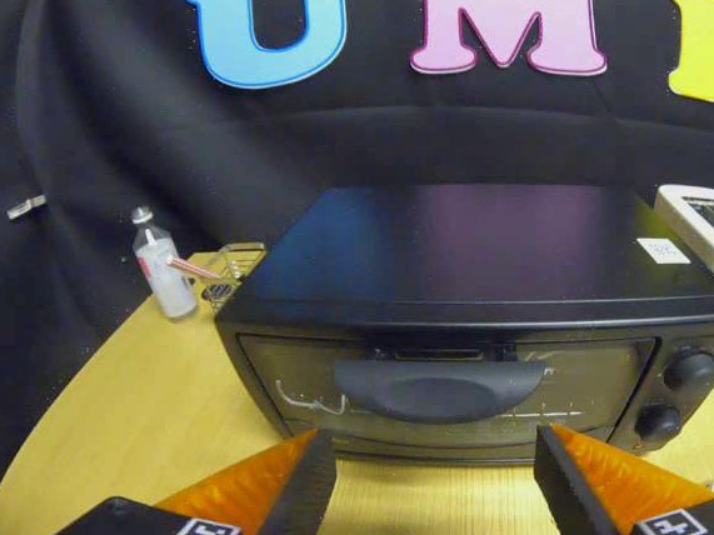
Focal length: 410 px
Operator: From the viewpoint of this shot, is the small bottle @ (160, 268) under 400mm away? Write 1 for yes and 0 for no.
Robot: 0
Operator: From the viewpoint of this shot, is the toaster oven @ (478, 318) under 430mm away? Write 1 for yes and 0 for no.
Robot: 1
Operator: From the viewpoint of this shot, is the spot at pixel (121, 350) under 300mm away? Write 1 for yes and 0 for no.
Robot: 0
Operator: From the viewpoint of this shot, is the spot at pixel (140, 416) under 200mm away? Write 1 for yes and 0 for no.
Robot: 0
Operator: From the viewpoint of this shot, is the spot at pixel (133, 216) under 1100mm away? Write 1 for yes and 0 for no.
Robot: 1
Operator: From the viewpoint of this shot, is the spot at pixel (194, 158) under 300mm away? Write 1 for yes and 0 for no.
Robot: 0
